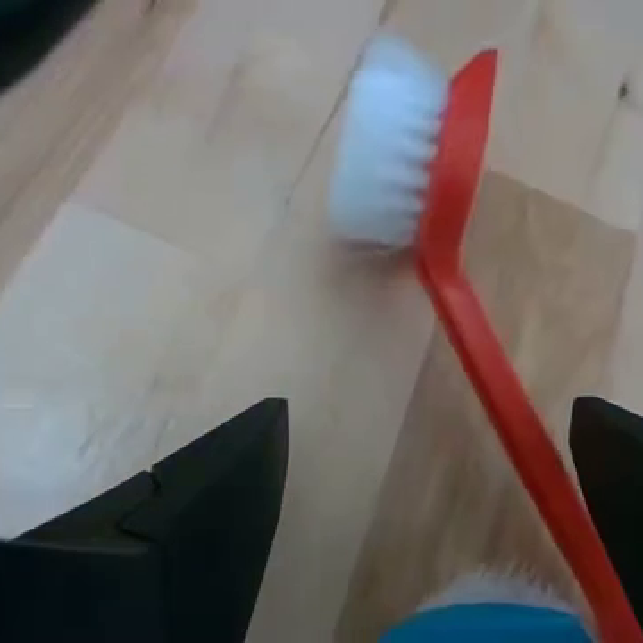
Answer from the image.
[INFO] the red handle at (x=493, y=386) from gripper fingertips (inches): 0.6
